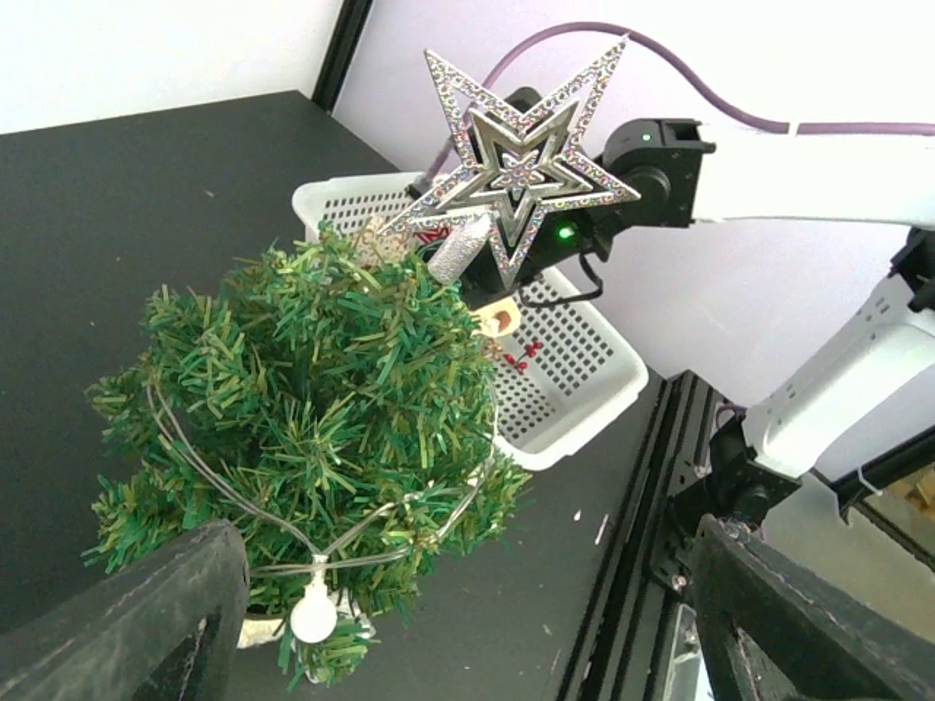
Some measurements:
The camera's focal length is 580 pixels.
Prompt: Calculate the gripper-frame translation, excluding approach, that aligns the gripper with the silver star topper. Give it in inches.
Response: right by 0.7 in, then up by 1.8 in

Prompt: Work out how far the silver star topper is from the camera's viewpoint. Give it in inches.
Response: 7.2 in

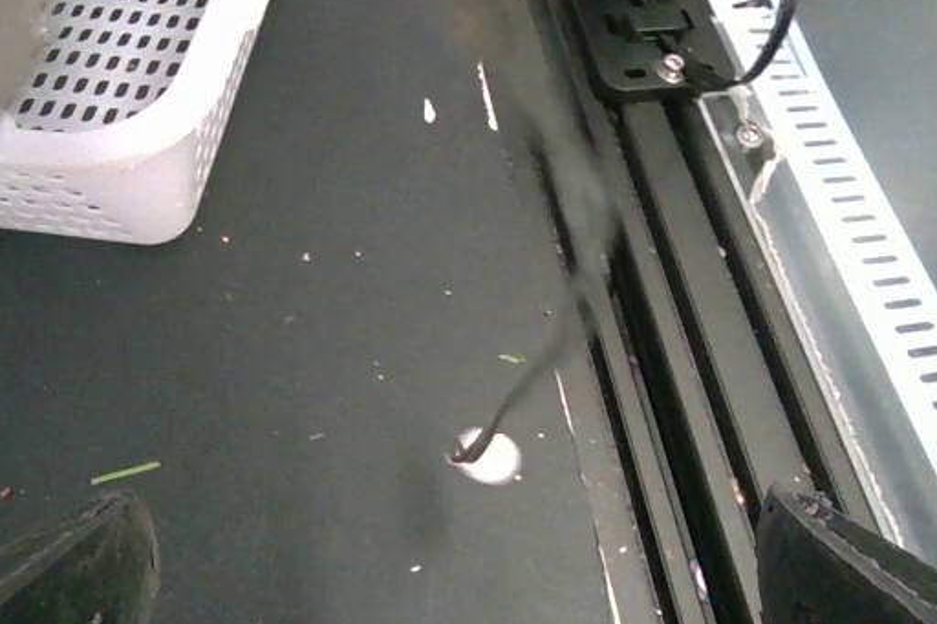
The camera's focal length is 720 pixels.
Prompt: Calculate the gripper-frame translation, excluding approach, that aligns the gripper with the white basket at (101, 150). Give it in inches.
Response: left by 3.8 in, then up by 0.9 in

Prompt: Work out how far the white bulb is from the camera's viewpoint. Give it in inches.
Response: 10.3 in

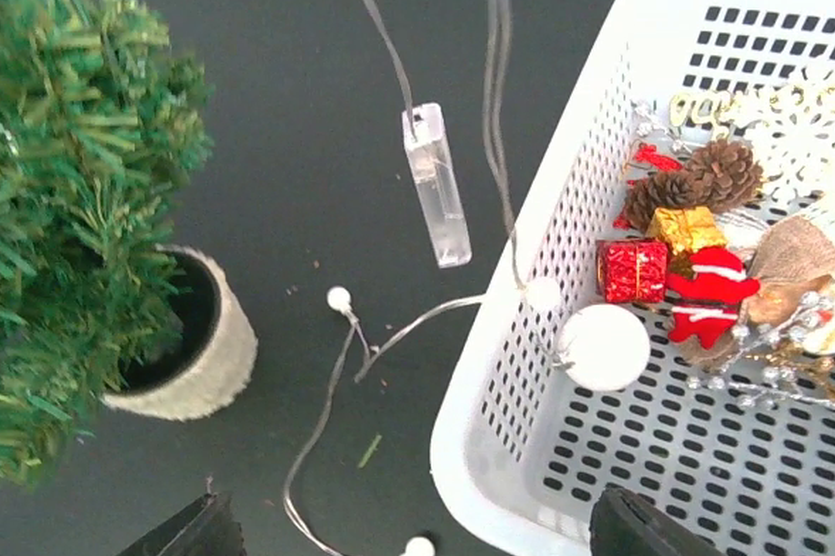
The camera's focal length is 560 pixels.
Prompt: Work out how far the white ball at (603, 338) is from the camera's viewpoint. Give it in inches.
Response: 11.5 in

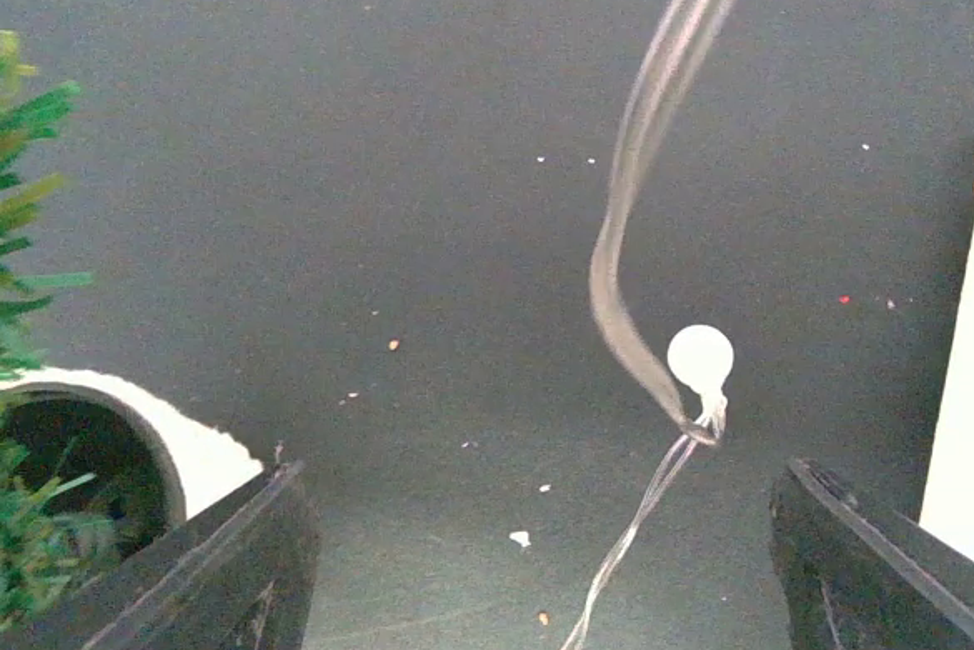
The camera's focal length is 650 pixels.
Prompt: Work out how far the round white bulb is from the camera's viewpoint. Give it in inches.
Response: 9.2 in

